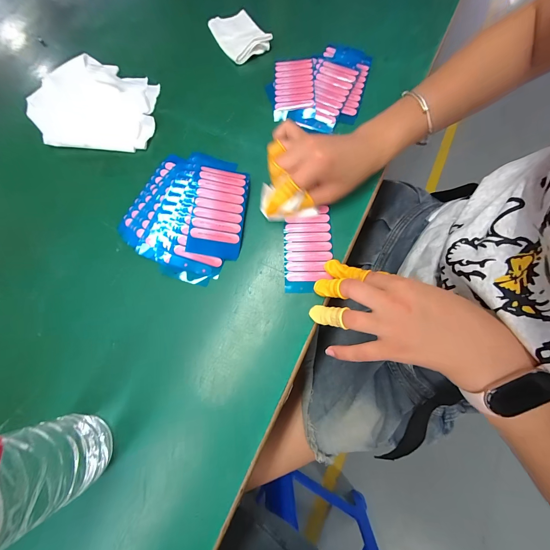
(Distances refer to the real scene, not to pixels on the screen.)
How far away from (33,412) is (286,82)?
1.568 feet

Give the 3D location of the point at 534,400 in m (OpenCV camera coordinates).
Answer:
(0.180, 0.087, 0.179)

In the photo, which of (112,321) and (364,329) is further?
(112,321)

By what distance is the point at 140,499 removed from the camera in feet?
0.778

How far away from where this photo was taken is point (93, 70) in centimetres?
35.5

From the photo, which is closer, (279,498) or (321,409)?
(321,409)

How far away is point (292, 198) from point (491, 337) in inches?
8.32

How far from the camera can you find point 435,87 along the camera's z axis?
0.284 meters

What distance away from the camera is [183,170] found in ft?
1.018

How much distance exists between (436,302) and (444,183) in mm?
650

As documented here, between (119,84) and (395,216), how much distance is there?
45.4cm

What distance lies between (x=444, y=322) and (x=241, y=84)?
39.4 cm

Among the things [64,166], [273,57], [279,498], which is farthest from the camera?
[279,498]

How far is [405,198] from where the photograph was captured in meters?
0.435

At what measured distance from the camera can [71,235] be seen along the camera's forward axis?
306mm

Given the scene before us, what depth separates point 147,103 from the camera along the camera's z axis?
349 mm

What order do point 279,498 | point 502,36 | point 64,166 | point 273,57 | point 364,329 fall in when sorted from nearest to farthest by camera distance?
point 364,329 → point 502,36 → point 64,166 → point 273,57 → point 279,498

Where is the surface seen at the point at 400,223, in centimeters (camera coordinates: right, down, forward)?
(20.7, -8.4, 42.5)

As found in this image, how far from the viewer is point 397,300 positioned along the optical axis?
0.222 m

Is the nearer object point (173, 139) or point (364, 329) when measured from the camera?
point (364, 329)

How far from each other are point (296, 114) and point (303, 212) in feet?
0.478

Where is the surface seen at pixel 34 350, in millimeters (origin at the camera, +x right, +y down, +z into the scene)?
(-247, 77, 267)

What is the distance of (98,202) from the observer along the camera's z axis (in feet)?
1.044
